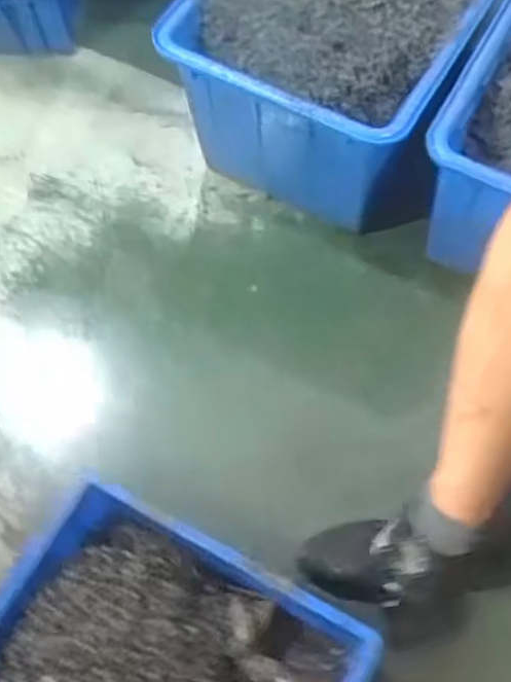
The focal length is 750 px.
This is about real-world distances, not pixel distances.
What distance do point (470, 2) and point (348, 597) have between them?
1000mm

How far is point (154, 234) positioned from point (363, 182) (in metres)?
0.440

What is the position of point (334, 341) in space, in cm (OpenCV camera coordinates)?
(15.1, -0.1, 141.2)

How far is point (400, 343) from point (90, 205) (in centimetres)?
66.7

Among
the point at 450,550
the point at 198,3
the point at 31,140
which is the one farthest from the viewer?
the point at 31,140

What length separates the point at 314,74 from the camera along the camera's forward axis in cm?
116.6

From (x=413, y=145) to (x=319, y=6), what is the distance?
27.3 centimetres

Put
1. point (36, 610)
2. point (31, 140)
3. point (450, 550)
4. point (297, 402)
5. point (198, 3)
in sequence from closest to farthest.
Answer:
point (450, 550)
point (36, 610)
point (198, 3)
point (297, 402)
point (31, 140)

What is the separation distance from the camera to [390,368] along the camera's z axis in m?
1.410

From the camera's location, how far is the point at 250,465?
130.3cm

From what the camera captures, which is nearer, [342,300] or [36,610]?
[36,610]

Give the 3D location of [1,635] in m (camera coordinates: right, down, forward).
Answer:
(-0.335, 0.388, 1.020)

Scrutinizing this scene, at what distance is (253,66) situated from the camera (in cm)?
120.0

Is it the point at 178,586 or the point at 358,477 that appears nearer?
the point at 178,586

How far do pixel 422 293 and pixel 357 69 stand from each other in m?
0.456

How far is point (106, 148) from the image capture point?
5.042ft

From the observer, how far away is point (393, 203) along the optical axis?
53.06 inches

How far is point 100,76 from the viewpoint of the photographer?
160.0 cm

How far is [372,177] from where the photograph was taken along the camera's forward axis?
1244mm

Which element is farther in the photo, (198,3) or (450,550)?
(198,3)

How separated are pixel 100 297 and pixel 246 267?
0.282m

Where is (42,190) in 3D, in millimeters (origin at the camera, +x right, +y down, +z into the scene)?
(-425, -302, 1515)

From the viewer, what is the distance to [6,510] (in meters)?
1.259
